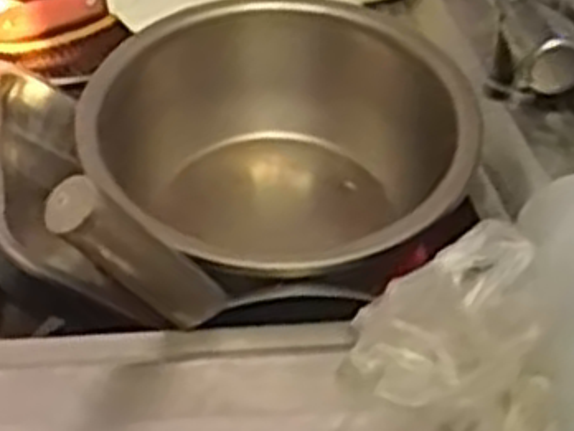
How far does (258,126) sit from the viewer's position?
813 mm

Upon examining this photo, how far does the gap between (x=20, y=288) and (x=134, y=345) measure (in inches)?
11.33

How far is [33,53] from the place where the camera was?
0.84 meters

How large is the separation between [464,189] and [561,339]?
0.22m

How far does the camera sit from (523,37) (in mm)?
741

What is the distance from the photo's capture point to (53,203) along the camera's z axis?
0.55m

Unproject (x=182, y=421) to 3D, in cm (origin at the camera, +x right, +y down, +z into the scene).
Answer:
(-4.9, 9.6, 53.9)

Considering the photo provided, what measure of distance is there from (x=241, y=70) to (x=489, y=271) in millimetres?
292

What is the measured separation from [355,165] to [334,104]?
0.158ft

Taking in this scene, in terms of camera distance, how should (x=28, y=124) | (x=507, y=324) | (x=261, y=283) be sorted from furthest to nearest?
(x=28, y=124) → (x=261, y=283) → (x=507, y=324)

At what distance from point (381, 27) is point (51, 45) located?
0.813 feet

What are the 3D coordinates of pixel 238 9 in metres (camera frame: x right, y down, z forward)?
(-0.035, -0.149, 0.818)

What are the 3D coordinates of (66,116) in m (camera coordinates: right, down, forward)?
(-0.172, -0.077, 0.879)

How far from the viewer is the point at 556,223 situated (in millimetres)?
566

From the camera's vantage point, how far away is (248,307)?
629 millimetres

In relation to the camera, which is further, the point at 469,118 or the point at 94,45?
the point at 94,45

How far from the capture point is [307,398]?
0.56 meters

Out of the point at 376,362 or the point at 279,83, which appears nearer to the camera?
the point at 376,362

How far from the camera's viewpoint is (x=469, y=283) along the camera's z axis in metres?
0.56

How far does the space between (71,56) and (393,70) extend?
26.1 cm

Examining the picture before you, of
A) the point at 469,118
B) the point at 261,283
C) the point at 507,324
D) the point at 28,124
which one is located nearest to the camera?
the point at 507,324

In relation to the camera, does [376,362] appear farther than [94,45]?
No

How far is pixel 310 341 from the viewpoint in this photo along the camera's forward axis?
61.8 cm
